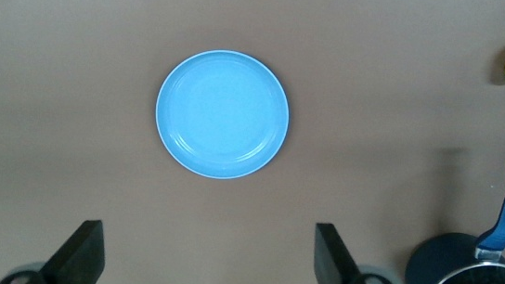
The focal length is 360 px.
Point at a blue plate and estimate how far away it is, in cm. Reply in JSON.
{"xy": [222, 113], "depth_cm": 55.6}
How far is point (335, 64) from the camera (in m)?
0.54
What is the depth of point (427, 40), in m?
0.53
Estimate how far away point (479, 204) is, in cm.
58.0
